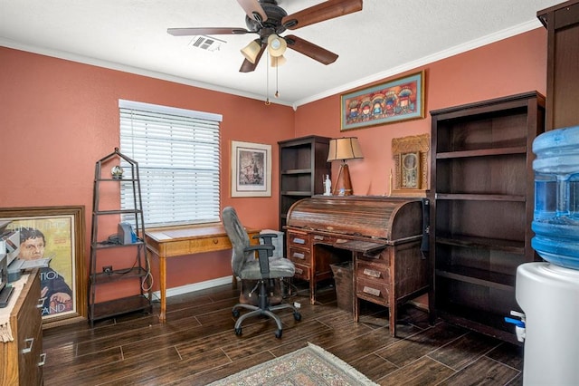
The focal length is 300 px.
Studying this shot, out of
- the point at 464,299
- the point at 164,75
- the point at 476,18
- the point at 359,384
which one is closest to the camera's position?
the point at 359,384

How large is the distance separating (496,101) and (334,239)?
177 centimetres

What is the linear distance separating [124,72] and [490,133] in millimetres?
3590

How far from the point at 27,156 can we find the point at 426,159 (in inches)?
148

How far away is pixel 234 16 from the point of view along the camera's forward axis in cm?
226

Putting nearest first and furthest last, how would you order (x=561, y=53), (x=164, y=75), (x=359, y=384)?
1. (x=561, y=53)
2. (x=359, y=384)
3. (x=164, y=75)

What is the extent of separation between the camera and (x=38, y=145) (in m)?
2.77

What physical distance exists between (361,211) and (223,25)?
2.01 meters

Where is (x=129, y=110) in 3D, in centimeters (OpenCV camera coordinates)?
(-171, -88, 326)

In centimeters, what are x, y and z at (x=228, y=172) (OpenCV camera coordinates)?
(-79, -26, 394)

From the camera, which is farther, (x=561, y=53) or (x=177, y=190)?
(x=177, y=190)

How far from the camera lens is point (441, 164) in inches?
106

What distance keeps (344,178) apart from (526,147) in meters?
1.83

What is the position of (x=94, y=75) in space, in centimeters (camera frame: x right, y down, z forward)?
(-194, -117, 303)

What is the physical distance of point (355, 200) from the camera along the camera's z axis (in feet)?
10.4

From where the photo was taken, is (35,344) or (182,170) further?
(182,170)

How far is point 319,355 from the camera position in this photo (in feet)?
7.29

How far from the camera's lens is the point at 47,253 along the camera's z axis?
9.22 ft

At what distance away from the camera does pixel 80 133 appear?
117 inches

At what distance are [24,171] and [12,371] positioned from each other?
228cm

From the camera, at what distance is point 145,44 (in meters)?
2.70

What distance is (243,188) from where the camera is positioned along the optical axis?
161 inches

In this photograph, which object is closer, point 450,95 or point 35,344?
point 35,344
